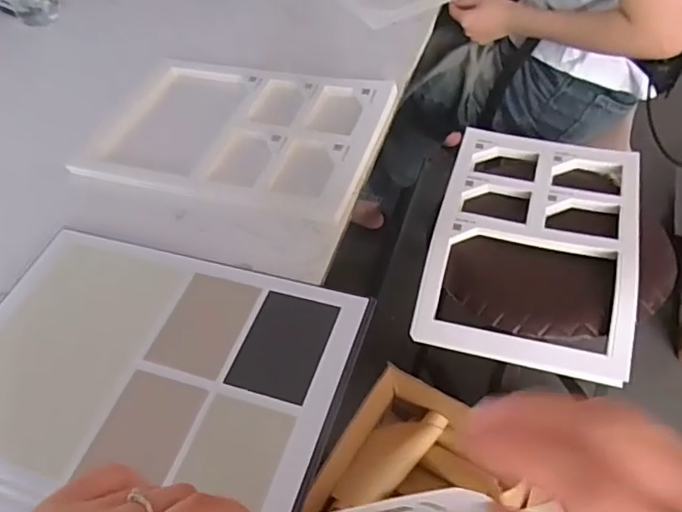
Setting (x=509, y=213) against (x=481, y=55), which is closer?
(x=509, y=213)

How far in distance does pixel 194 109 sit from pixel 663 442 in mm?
707

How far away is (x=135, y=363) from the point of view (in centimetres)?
52.9

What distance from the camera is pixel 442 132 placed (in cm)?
114.5

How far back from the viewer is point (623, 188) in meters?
0.78

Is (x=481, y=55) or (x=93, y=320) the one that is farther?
(x=481, y=55)

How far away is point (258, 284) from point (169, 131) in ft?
0.95

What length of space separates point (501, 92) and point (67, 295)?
0.76 meters

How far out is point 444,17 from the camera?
0.96m

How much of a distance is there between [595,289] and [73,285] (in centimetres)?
61.7

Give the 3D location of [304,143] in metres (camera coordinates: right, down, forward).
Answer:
(-0.047, -0.145, 0.711)

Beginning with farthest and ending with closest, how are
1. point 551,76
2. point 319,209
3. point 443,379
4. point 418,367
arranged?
point 418,367, point 443,379, point 551,76, point 319,209

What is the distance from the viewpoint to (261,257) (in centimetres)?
64.7

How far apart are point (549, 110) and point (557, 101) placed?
1.9cm

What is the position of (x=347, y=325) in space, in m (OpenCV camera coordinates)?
(0.006, 0.067, 0.537)

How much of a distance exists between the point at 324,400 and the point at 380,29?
647 millimetres

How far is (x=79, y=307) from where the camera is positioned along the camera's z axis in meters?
0.57

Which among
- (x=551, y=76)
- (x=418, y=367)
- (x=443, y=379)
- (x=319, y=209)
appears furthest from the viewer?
(x=418, y=367)

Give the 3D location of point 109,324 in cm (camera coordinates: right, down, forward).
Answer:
(-23.6, 7.0, 56.3)

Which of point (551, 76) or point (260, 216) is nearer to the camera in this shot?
point (260, 216)

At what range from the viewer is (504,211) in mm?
795

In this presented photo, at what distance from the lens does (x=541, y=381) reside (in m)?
0.79

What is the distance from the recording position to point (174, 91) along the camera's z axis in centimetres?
79.3
